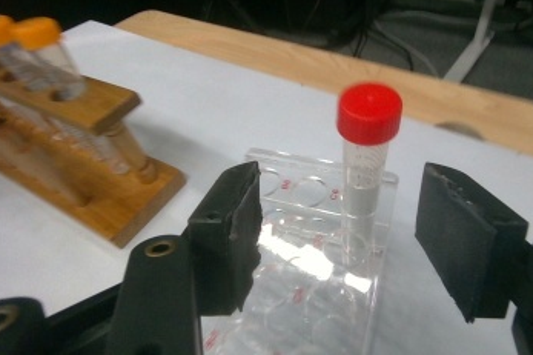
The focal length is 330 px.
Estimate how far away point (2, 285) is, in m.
0.219
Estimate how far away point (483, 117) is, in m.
0.309
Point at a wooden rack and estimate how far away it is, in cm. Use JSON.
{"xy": [43, 132], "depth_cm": 30.4}
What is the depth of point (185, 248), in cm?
6.8
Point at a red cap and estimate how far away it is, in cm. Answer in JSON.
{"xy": [369, 114], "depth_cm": 10.2}
